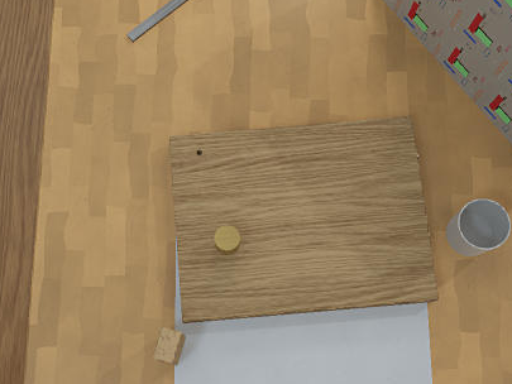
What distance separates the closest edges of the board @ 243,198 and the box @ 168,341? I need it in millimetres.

10

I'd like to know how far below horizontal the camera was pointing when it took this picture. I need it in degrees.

74

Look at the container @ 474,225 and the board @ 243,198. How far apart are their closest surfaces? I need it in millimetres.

19

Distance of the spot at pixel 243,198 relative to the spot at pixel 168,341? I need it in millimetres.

141

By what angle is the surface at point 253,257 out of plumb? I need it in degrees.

90

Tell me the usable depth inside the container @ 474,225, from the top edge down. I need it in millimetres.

35

